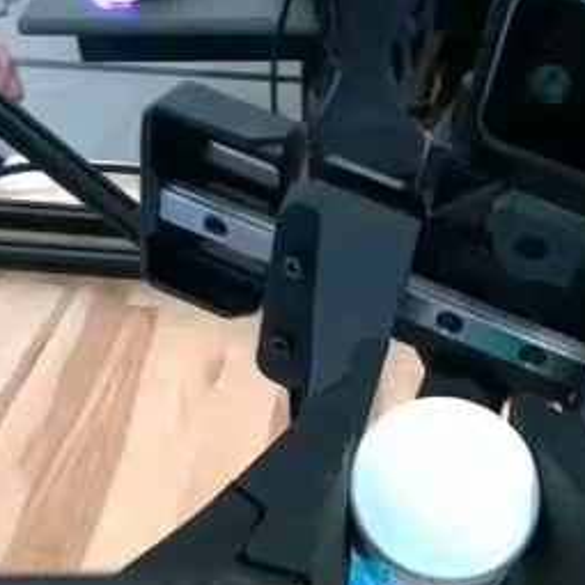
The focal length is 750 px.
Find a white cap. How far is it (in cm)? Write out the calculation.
Position in the image: (443, 478)
Edge pixels: (445, 398), (445, 581)
Apparent size = 581 - 398 = 183 px
Real size ≈ 2.2 cm
Distance = focal length · real size / apparent size = 750 · 2.2 / 183 = 9.0 cm
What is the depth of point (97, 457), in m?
0.47
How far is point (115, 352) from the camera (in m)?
0.55
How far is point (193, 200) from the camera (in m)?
0.18
